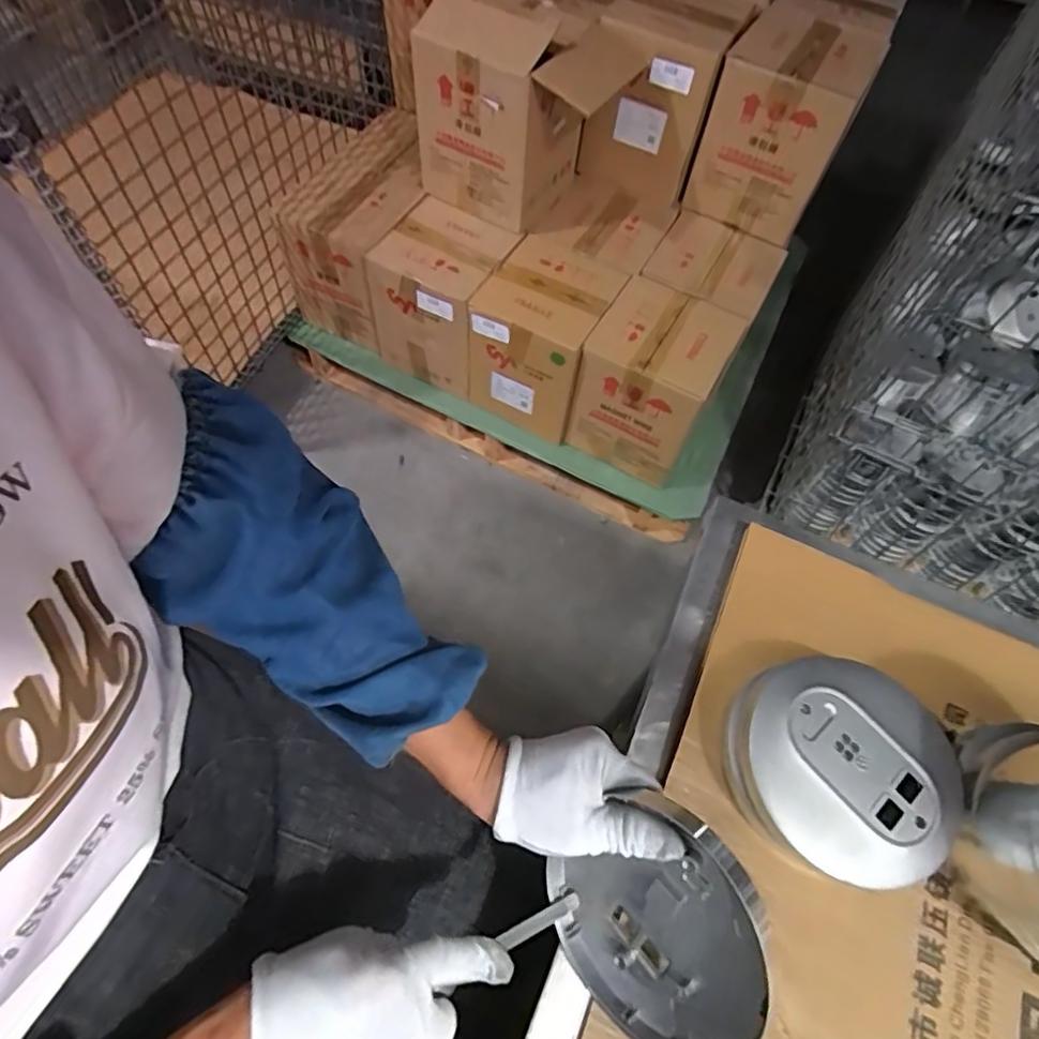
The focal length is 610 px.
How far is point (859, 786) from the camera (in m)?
0.38
